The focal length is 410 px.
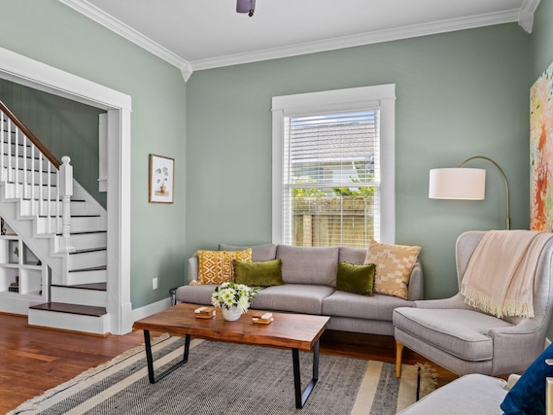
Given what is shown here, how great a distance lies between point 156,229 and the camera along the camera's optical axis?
4.43 meters

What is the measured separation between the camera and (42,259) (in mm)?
4120

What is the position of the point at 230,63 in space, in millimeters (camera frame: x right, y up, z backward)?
(-527, 1655, -4664)

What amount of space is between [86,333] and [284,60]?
11.3 feet

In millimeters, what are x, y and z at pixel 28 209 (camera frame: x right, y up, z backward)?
(-2549, -20, -4116)

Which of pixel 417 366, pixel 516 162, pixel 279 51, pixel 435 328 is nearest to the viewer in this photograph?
pixel 435 328

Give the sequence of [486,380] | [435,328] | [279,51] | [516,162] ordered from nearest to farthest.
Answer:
[486,380], [435,328], [516,162], [279,51]

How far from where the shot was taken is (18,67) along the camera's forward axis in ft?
9.48

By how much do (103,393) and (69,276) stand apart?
180 cm

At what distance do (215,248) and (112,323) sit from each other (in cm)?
140

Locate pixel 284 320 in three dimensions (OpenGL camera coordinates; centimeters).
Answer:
(5, -77, -276)

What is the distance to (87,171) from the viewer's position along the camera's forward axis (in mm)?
4977

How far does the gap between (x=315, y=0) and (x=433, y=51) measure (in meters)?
1.31

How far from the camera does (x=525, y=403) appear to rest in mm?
1281

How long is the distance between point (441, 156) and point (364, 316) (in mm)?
1701

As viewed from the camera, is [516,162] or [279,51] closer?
[516,162]

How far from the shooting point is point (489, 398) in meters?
1.65

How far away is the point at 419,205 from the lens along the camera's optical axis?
396 cm

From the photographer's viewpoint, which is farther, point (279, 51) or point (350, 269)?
point (279, 51)

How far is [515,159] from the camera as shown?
12.0ft

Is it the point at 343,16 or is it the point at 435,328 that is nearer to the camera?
the point at 435,328

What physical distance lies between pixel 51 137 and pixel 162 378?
12.4 feet

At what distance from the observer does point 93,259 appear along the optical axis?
169 inches
